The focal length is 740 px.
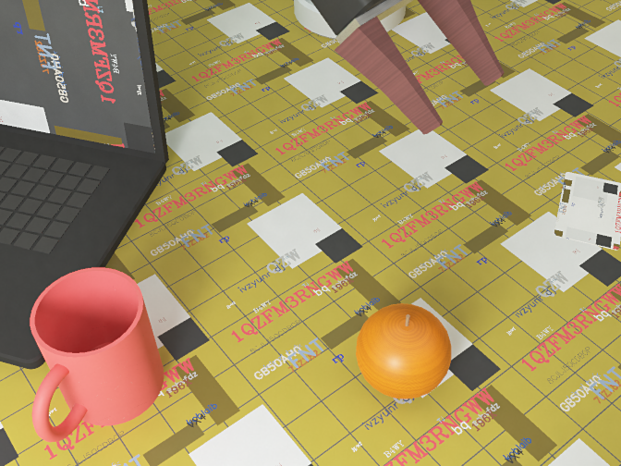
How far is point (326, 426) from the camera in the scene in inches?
20.44

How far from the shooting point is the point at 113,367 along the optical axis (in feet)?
1.56

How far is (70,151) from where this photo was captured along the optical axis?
0.71 m

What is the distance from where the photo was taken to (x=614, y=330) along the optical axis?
0.57 m

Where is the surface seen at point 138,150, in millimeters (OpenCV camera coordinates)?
(-163, -78, 696)

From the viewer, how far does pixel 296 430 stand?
1.697ft

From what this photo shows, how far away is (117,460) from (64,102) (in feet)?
1.13

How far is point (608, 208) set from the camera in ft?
2.17

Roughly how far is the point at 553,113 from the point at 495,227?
0.595ft

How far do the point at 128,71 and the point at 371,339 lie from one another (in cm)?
32.2

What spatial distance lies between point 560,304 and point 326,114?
0.31 metres

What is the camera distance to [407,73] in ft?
1.47

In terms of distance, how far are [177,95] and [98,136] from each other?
12.0cm

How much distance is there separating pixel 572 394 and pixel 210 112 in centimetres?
44.5

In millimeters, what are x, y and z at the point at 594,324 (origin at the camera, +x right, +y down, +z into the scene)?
(220, 71, 576)

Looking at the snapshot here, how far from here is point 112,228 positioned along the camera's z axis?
0.64 metres

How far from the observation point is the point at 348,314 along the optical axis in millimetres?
585

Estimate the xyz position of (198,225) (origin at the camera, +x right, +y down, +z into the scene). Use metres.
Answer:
(-0.100, -0.007, 0.655)
